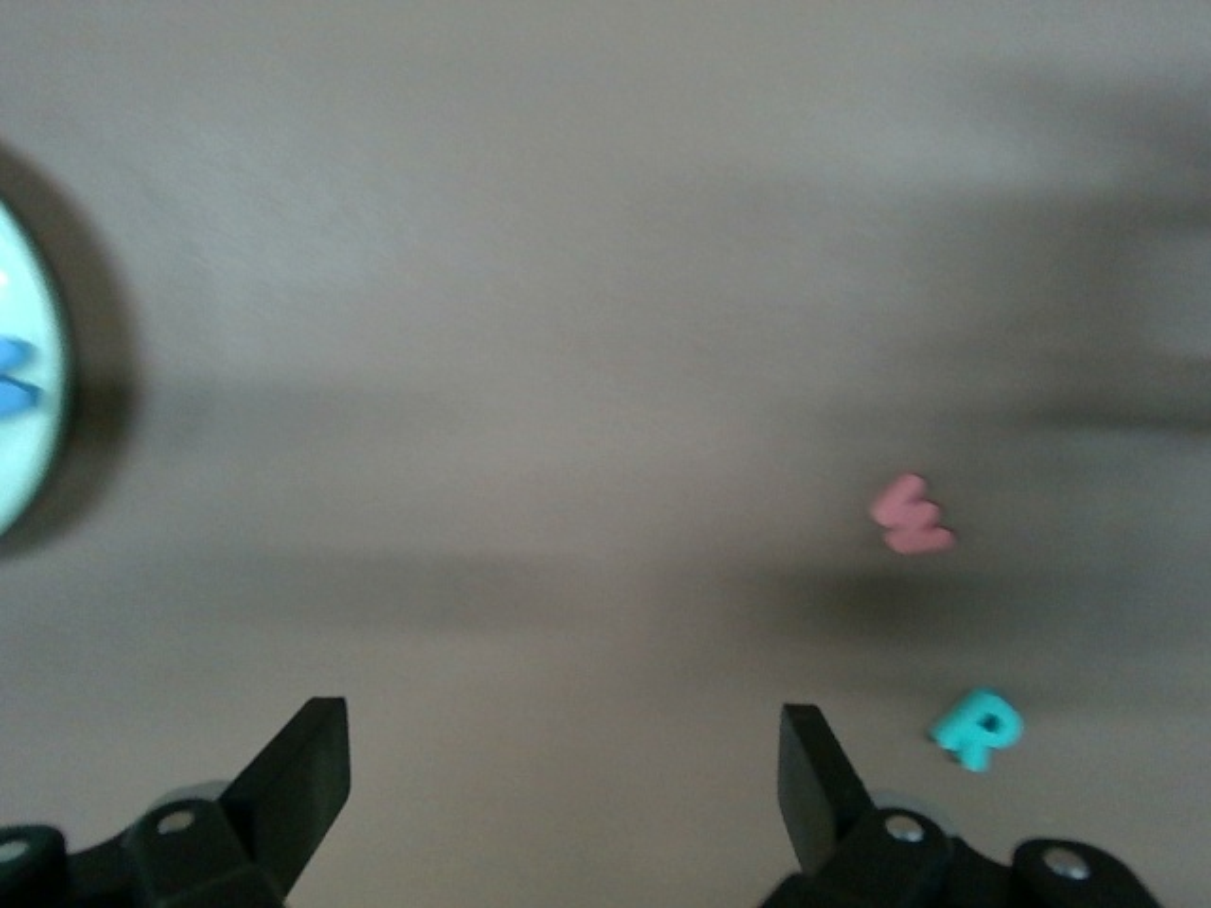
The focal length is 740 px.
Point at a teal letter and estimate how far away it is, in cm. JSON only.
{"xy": [979, 725], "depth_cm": 33.3}
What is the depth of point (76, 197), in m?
0.305
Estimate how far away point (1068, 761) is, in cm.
34.1
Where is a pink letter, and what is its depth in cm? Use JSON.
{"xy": [912, 517], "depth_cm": 32.0}
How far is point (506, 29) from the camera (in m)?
0.290
